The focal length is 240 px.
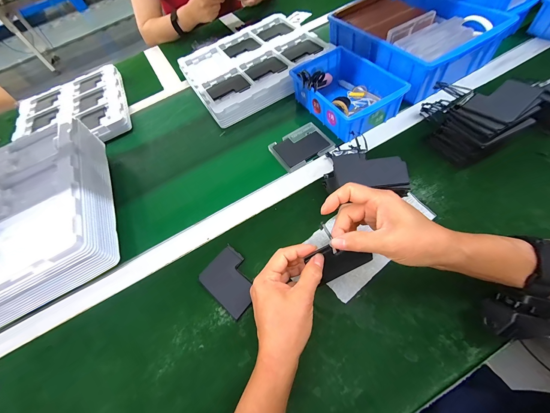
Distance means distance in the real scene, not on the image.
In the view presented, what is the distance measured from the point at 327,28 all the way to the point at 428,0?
0.722 feet

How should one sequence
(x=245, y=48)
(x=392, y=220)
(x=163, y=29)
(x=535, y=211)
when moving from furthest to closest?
1. (x=163, y=29)
2. (x=245, y=48)
3. (x=535, y=211)
4. (x=392, y=220)

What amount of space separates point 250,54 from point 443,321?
64.9cm

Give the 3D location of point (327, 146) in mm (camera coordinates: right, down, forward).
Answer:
(96, -111, 443)

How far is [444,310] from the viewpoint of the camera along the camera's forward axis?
28.4 centimetres

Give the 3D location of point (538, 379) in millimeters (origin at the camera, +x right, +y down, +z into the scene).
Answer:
(891, 584, 810)

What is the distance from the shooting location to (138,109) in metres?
0.62

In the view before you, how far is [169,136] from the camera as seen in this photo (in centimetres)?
53.7

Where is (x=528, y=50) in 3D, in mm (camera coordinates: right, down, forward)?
(541, -333, 510)

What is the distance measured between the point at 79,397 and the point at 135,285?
0.456 ft

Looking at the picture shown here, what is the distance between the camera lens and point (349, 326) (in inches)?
11.51

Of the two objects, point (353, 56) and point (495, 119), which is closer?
point (495, 119)

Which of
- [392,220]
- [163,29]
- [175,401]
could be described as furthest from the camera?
[163,29]

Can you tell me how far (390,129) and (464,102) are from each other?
12.1cm

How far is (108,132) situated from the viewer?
54.9 centimetres

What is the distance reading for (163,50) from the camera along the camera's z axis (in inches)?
30.26

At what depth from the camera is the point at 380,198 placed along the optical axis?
24.1 centimetres

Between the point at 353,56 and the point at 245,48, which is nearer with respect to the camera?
the point at 353,56

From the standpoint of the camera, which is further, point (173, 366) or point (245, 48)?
point (245, 48)

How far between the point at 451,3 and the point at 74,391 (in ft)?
2.99

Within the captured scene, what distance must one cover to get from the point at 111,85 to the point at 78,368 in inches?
25.70

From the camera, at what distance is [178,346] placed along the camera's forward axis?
0.31m

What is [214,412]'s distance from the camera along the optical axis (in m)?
0.27
